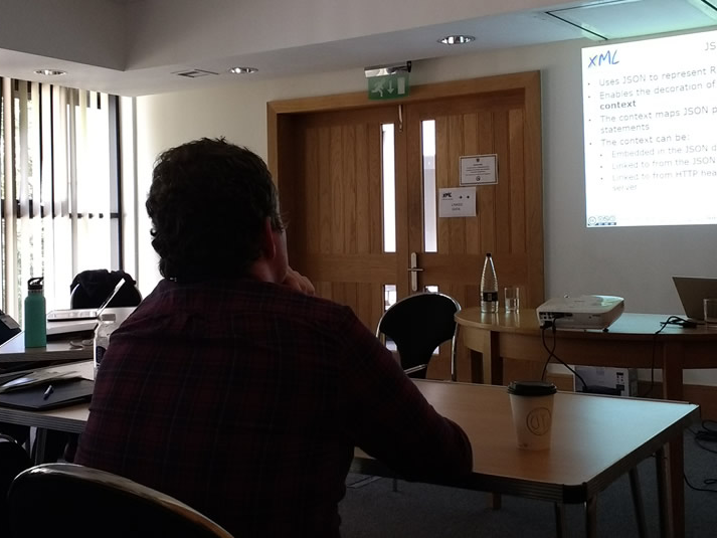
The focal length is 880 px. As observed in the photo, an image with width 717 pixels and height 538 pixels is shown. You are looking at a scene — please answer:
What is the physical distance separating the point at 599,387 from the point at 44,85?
4.20 meters

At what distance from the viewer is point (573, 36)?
480cm

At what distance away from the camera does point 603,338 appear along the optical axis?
282cm

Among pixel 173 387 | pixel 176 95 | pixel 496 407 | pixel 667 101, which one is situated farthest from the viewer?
pixel 176 95

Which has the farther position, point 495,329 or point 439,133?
point 439,133

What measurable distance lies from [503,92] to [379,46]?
79cm

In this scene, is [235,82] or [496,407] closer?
[496,407]

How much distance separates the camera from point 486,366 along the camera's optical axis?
10.3ft

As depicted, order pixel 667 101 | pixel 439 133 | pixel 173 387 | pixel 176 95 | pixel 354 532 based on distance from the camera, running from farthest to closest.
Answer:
pixel 176 95
pixel 439 133
pixel 667 101
pixel 354 532
pixel 173 387

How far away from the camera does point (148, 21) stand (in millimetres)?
5623

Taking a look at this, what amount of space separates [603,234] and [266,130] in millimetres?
2462

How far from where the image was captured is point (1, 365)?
9.71 feet

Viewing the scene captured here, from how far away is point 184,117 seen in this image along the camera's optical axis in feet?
21.5

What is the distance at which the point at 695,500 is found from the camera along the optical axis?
3242 millimetres

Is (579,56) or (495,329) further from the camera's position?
(579,56)

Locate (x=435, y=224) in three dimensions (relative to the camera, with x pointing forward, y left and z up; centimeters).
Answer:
(555, -49, 28)

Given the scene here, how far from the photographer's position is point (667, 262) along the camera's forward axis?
186 inches

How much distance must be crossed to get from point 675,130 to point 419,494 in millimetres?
2479

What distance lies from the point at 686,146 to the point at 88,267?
4.25 metres

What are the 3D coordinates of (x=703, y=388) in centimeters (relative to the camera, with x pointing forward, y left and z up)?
(464, -182, -63)

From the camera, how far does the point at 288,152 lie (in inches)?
241

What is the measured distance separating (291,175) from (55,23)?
1786 millimetres

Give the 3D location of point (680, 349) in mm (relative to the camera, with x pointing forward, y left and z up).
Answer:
(2697, -988, -247)
